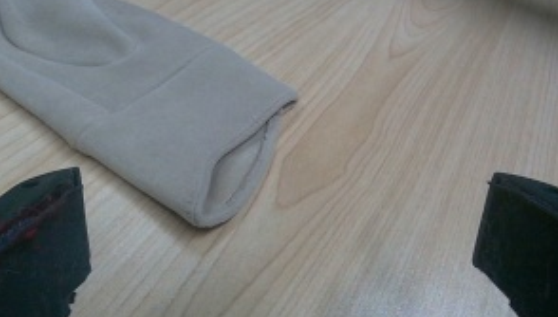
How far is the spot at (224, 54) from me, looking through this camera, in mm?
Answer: Its depth is about 208 mm.
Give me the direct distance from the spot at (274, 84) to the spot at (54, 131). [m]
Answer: That's roughly 0.099 m.
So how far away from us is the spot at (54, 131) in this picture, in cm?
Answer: It's 15.2 cm away.
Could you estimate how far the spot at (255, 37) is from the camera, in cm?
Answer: Its depth is about 22.5 cm.
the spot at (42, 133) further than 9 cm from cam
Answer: yes
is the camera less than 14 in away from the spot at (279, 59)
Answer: yes
